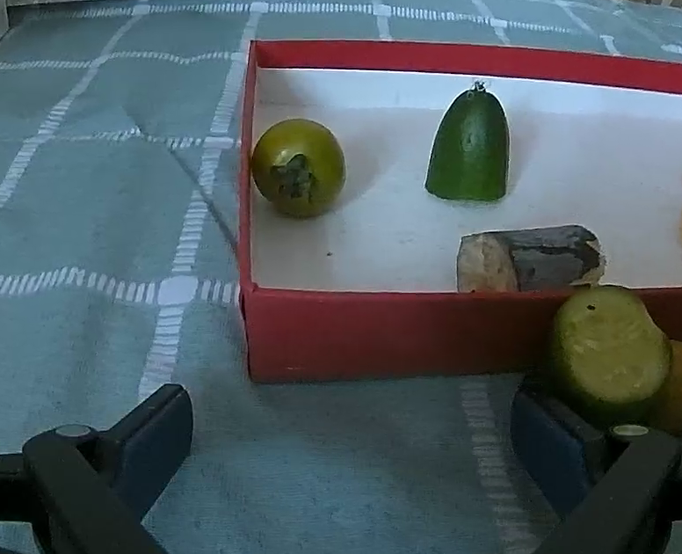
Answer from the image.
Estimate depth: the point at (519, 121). roughly 32.4 cm
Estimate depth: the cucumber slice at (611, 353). roughly 15.1 cm
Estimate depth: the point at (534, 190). roughly 27.2 cm
